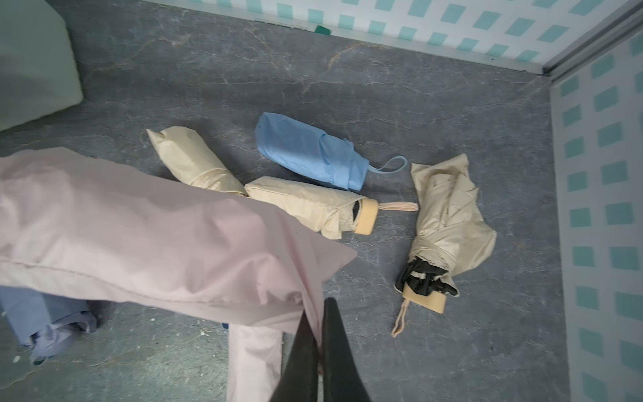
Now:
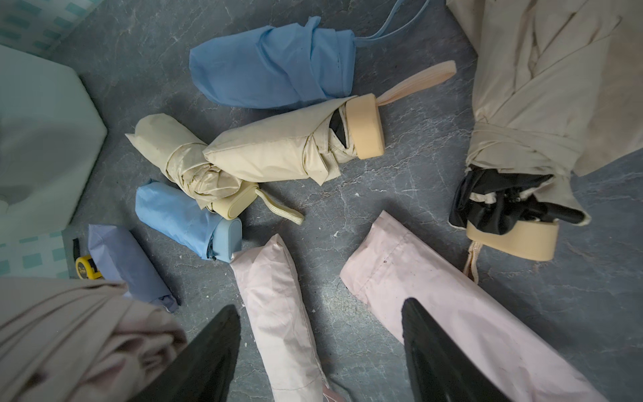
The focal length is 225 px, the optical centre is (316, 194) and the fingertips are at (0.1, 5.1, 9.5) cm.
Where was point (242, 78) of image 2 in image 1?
[297, 151]
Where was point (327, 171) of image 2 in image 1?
[337, 233]
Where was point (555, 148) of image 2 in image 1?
[449, 259]
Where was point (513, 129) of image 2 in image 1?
[436, 245]
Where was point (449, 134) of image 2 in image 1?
[400, 236]
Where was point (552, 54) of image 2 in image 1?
[452, 220]
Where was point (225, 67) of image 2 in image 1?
[288, 137]
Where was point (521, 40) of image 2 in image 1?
[443, 209]
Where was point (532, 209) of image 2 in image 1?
[438, 286]
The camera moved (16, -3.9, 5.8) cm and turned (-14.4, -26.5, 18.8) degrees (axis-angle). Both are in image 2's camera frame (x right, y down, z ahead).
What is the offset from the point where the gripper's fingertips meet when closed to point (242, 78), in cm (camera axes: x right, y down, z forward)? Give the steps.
Same point in image 1: (297, 151)
Lens distortion: small
Without the rotation = (297, 151) rotated by (14.4, 26.5, -18.8) degrees = (381, 75)
Shift in x = 381 − 242 = 139 px
Pixels from centre = 381 − 316 = 65 px
Depth = (focal length × move right − pixels from centre × move ahead) ÷ shift = (225 × 16 − 65 × 5.8) ÷ 139 = (3600 − 377) ÷ 139 = 3223 ÷ 139 = 23.2 cm
Right of the camera ≈ -7.5 cm
Down from the camera ≈ -11.1 cm
From the fingertips = (right, down, depth) − fingertips = (-7.5, -11.1, 23.2) − (0.1, 5.1, 9.5) = (-7.6, -16.2, 13.7) cm
If I closed now, would that point be between the fingertips? no
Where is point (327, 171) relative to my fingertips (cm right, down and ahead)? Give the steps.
Same point in image 1: (337, 233)
Lens distortion: small
Without the rotation = (337, 233) rotated by (14.4, 26.5, -18.8) degrees = (458, 148)
Shift in x = 458 − 327 = 131 px
Pixels from centre = 458 − 316 = 142 px
Depth = (focal length × move right − pixels from centre × move ahead) ÷ shift = (225 × 16 − 142 × 5.8) ÷ 131 = (3600 − 823.6) ÷ 131 = 2776.4 ÷ 131 = 21.2 cm
Right of the camera = (x − centre x) × depth ÷ focal length = (327 − 316) × 21.2 ÷ 225 = 1.0 cm
Down from the camera = (y − centre y) × depth ÷ focal length = (171 − 194) × 21.2 ÷ 225 = -2.2 cm
From the fingertips = (right, down, depth) − fingertips = (1.0, -2.2, 21.2) − (0.1, 5.1, 9.5) = (0.9, -7.3, 11.7) cm
If I closed now, would that point be between the fingertips? no
